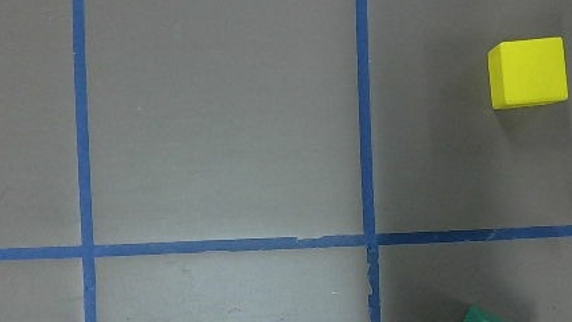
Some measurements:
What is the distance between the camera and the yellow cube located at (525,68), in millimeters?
Its depth is about 485 mm.
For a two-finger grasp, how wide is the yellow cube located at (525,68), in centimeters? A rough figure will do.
Just about 6 cm.
